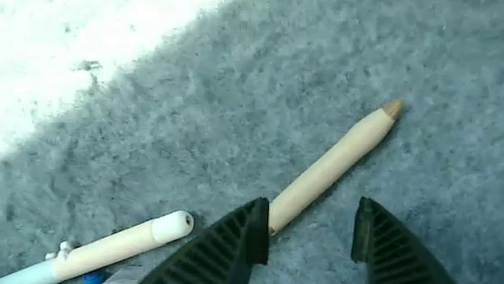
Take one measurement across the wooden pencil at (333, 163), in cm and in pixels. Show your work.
Actual size ≈ 1.0 cm
Edges: (325, 154), (342, 174)
Size in pixels = √((342 − 325)² + (174 − 154)²) = 26 px
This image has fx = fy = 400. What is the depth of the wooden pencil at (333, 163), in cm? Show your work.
Depth = focal length × actual size ÷ size in pixels = 400 × 1.0 ÷ 26 = 15.4 cm
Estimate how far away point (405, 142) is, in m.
0.15
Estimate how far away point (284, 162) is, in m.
0.17
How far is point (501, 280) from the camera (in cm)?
16.1
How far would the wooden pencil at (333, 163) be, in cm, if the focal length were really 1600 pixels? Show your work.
Depth = focal length × actual size ÷ size in pixels = 1600 × 1.0 ÷ 26 = 61.5 cm
